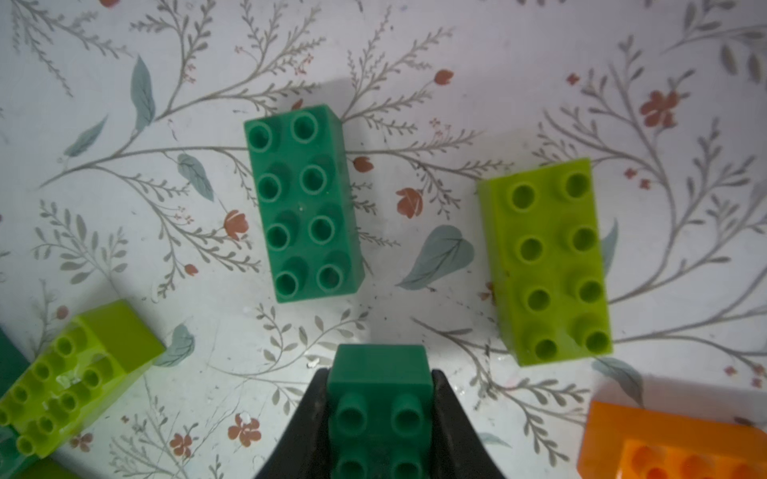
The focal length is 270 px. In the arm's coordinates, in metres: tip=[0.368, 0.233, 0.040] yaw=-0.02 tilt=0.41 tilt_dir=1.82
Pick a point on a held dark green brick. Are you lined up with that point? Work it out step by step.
Held dark green brick: pixel (380, 415)
Spot straight below the gripper: (382, 387)
Offset right in the picture ≈ 0.001 m
Offset up in the picture ≈ 0.002 m
Picture right, in the arm's axes = (cos(yaw), sin(yaw)) = (cos(-0.02), sin(-0.02)) = (1.000, -0.020)
Picture up, in the arm's axes = (-sin(yaw), cos(yaw)) = (0.020, 1.000)
Move = offset right × picture right + offset up × picture up = 0.001 × (1.000, -0.020) + 0.002 × (0.020, 1.000) = (0.001, 0.002) m
New position = tip + move = (0.368, 0.233) + (0.001, 0.002) = (0.369, 0.235) m
Distance to move = √(0.001² + 0.002²) = 0.002 m
Lined up (within 0.02 m)? 0.002 < 0.02, so yes
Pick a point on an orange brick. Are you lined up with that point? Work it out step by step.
Orange brick: pixel (672, 444)
Spot straight below the gripper: (382, 387)
Offset right in the picture ≈ 0.103 m
Offset up in the picture ≈ -0.018 m
Picture right, in the arm's axes = (cos(yaw), sin(yaw)) = (cos(-0.02), sin(-0.02)) = (1.000, -0.020)
Picture up, in the arm's axes = (-sin(yaw), cos(yaw)) = (0.020, 1.000)
Move = offset right × picture right + offset up × picture up = 0.103 × (1.000, -0.020) + (-0.018) × (0.020, 1.000) = (0.103, -0.020) m
New position = tip + move = (0.368, 0.233) + (0.103, -0.020) = (0.471, 0.213) m
Distance to move = √(0.103² + (-0.020)²) = 0.105 m
Lined up (within 0.02 m)? 0.105 ≥ 0.02, so no
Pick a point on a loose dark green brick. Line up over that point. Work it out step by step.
Loose dark green brick: pixel (303, 204)
Spot straight below the gripper: (382, 387)
Offset right in the picture ≈ -0.030 m
Offset up in the picture ≈ 0.060 m
Picture right, in the arm's axes = (cos(yaw), sin(yaw)) = (cos(-0.02), sin(-0.02)) = (1.000, -0.020)
Picture up, in the arm's axes = (-sin(yaw), cos(yaw)) = (0.020, 1.000)
Move = offset right × picture right + offset up × picture up = -0.030 × (1.000, -0.020) + 0.060 × (0.020, 1.000) = (-0.029, 0.061) m
New position = tip + move = (0.368, 0.233) + (-0.029, 0.061) = (0.339, 0.294) m
Distance to move = √((-0.029)² + 0.061²) = 0.068 m
Already lined up (within 0.02 m)? 0.068 ≥ 0.02, so no
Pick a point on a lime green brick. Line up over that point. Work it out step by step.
Lime green brick: pixel (543, 260)
Spot straight below the gripper: (382, 387)
Offset right in the picture ≈ 0.053 m
Offset up in the picture ≈ 0.043 m
Picture right, in the arm's axes = (cos(yaw), sin(yaw)) = (cos(-0.02), sin(-0.02)) = (1.000, -0.020)
Picture up, in the arm's axes = (-sin(yaw), cos(yaw)) = (0.020, 1.000)
Move = offset right × picture right + offset up × picture up = 0.053 × (1.000, -0.020) + 0.043 × (0.020, 1.000) = (0.054, 0.042) m
New position = tip + move = (0.368, 0.233) + (0.054, 0.042) = (0.422, 0.275) m
Distance to move = √(0.054² + 0.042²) = 0.068 m
Already lined up (within 0.02 m)? 0.068 ≥ 0.02, so no
